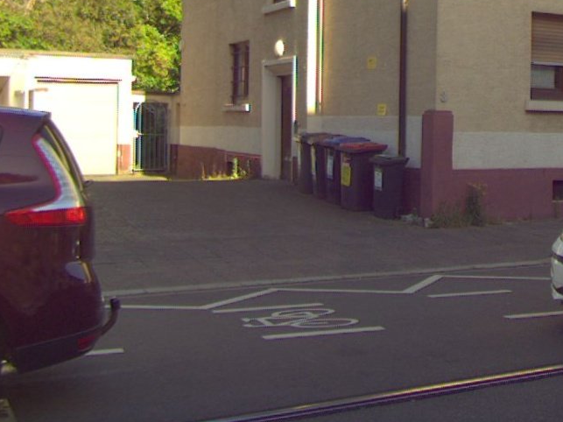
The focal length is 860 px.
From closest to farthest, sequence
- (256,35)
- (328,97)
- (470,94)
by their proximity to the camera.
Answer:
1. (470,94)
2. (328,97)
3. (256,35)

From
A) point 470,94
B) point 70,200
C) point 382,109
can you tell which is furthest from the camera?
point 382,109

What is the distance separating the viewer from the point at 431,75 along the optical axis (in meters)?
12.8

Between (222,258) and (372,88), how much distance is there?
569 cm

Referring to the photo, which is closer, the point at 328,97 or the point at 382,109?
the point at 382,109

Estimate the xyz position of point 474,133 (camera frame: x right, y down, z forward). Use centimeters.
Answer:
(299, -114, 1312)

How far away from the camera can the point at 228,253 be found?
9.92 m

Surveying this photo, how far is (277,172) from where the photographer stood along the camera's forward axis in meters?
17.4

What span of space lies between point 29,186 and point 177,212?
7.83 metres

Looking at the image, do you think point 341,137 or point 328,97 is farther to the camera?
point 328,97

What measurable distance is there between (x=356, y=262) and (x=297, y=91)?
7350mm

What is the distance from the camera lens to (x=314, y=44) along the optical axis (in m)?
16.2

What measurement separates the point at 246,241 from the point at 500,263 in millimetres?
3071

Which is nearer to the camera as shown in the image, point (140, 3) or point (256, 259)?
point (256, 259)

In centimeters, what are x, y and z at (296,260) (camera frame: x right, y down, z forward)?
(18, 52, 976)

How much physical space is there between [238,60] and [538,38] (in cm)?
785

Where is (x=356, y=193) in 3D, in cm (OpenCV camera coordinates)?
(122, -27, 1380)

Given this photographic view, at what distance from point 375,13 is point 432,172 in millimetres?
3014

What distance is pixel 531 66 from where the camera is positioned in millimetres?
13767

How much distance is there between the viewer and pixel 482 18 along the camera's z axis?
1301 centimetres

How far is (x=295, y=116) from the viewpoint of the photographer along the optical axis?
16505mm

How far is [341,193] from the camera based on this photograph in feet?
45.6

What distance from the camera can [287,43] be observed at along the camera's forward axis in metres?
16.7
